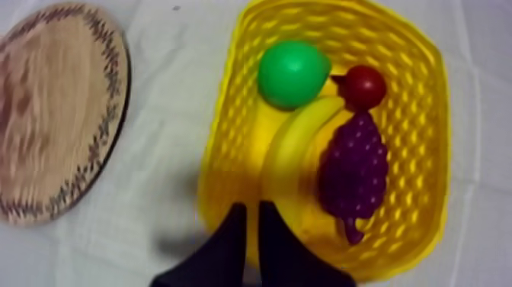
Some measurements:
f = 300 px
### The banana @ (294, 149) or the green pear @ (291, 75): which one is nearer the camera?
Should be the green pear.

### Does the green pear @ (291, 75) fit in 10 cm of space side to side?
Yes.

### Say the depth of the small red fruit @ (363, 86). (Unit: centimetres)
It's roughly 26.2 cm from the lens.

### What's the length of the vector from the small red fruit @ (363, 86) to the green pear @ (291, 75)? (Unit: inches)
Around 2.9 in.

